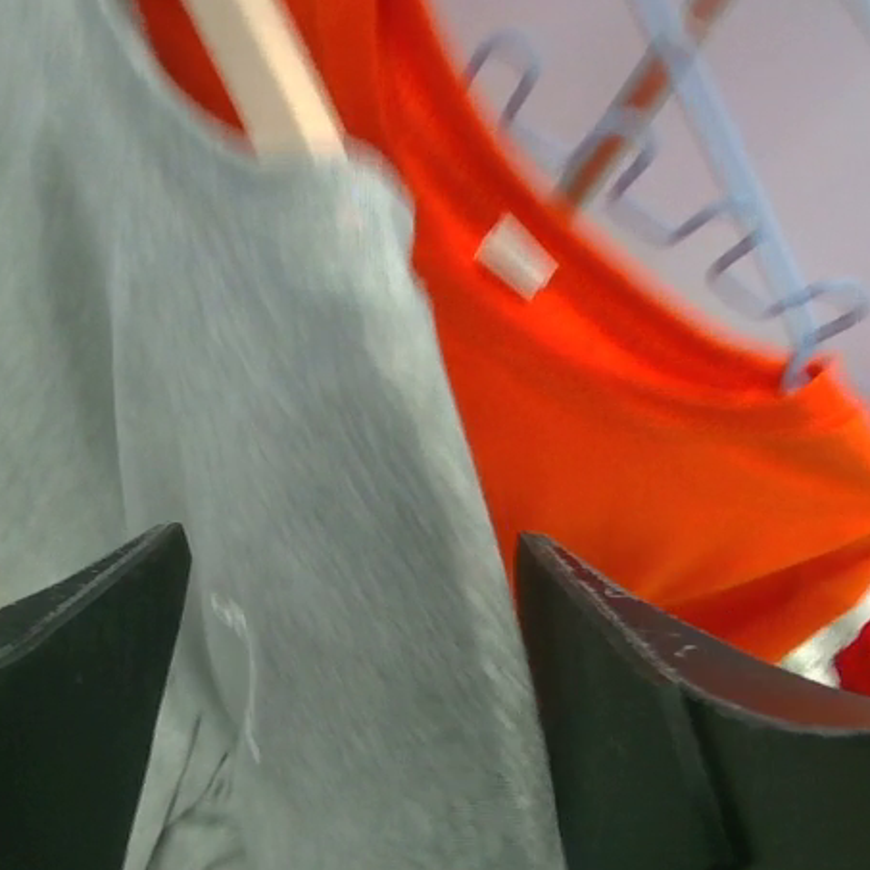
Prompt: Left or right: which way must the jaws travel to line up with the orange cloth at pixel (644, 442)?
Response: Right

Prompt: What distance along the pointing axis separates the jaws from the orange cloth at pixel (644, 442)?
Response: 10.0 centimeters

